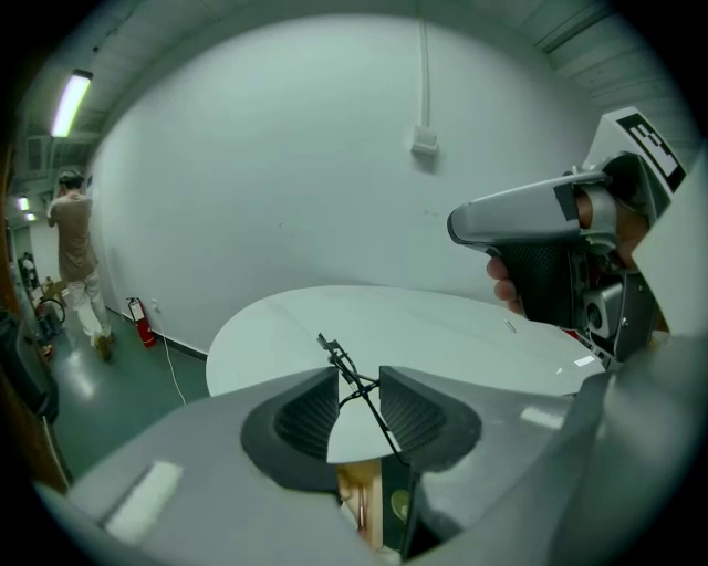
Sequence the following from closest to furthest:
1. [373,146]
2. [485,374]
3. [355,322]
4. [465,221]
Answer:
[465,221] < [485,374] < [355,322] < [373,146]

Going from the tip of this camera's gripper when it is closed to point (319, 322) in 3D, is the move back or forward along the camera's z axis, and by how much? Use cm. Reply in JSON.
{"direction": "forward", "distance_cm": 29.6}

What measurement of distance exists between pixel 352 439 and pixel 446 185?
744 millimetres

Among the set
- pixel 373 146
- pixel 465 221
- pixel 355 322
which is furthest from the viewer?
pixel 373 146

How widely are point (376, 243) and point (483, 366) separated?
1.651ft

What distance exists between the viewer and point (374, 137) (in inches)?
18.39

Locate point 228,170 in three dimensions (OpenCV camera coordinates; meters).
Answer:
(-0.531, -0.481, 0.513)

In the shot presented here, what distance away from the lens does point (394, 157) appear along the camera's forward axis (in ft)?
1.611

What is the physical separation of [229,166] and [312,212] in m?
0.436

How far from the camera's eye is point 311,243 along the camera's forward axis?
61.8cm

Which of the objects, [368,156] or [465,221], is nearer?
[465,221]

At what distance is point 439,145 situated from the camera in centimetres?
46.0

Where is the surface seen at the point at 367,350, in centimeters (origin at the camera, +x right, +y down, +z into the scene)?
(2.5, 13.6, 33.1)

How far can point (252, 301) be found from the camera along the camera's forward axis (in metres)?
0.728

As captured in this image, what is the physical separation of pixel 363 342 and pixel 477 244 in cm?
30.7

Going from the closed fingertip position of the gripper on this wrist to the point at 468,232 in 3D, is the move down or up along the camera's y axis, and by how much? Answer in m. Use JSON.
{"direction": "up", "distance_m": 0.086}

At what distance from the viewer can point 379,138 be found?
1.534 ft

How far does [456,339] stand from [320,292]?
1.451ft

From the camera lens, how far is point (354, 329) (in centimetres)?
39.1

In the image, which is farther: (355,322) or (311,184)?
(311,184)

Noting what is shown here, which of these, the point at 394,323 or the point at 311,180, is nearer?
the point at 394,323

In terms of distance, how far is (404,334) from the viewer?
39.0 centimetres

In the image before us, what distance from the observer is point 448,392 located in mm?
66

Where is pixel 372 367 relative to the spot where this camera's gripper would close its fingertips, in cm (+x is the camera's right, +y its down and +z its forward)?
(2.3, 10.0, 18.2)

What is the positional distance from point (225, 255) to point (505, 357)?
3.537 feet

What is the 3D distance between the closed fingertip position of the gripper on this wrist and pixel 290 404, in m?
0.061

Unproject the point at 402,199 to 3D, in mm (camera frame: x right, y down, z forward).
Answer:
(166, -308, 545)
